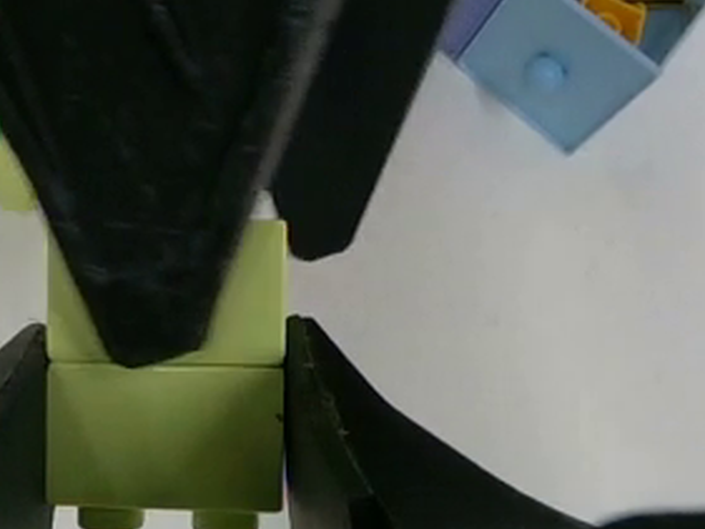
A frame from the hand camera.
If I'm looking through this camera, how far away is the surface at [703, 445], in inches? about 18.4 inches
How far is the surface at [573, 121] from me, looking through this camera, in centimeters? about 48.8 centimeters
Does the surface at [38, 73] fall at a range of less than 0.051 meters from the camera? no
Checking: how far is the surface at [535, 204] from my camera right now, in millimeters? about 488 millimeters
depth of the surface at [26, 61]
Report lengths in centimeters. about 11.2 centimeters
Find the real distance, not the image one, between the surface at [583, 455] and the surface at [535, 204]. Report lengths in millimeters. about 119 millimeters
